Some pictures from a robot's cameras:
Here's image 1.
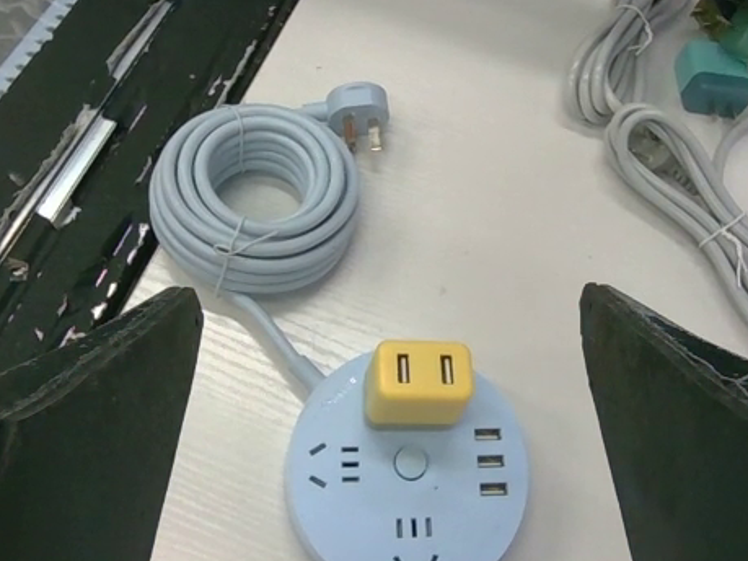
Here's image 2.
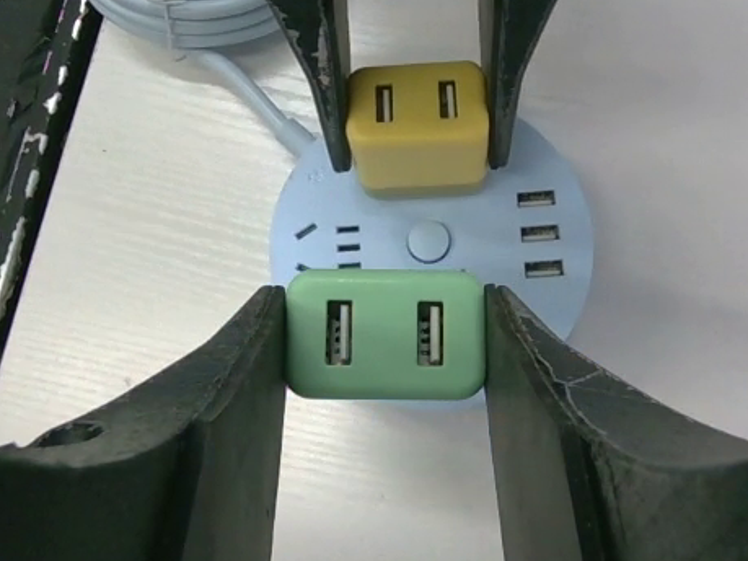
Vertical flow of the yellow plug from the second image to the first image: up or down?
Down.

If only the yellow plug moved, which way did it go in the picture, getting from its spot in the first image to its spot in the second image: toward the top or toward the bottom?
Toward the top.

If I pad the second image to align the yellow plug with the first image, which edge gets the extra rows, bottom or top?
Top.

